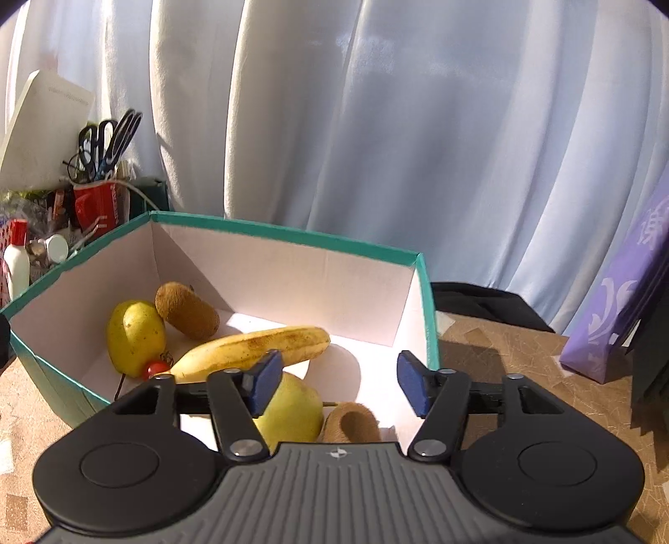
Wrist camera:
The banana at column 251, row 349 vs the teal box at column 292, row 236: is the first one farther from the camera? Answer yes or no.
no
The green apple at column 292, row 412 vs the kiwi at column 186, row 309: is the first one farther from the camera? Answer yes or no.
no
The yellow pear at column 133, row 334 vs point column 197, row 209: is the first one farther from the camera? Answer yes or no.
no
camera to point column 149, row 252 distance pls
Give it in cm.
30.5 cm.
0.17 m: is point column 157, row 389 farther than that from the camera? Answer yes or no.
no
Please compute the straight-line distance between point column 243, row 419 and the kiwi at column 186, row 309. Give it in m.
They're about 0.218 m apart.
